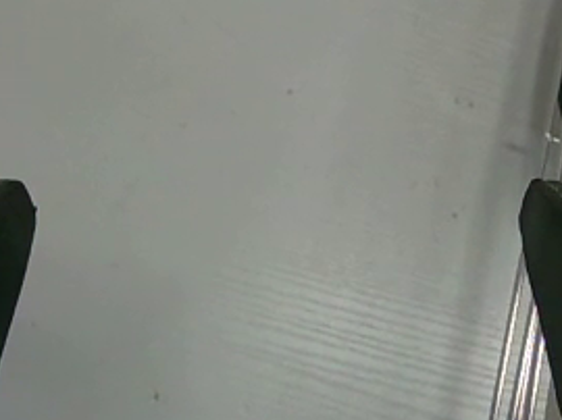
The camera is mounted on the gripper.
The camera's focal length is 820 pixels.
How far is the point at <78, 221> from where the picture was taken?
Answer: 37.1 centimeters
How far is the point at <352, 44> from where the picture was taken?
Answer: 40.3 centimeters
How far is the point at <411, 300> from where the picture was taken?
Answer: 38.9 centimeters
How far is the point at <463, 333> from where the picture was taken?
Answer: 39.0 centimeters
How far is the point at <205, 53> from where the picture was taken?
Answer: 39.1 centimeters
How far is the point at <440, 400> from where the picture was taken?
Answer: 38.4 centimeters
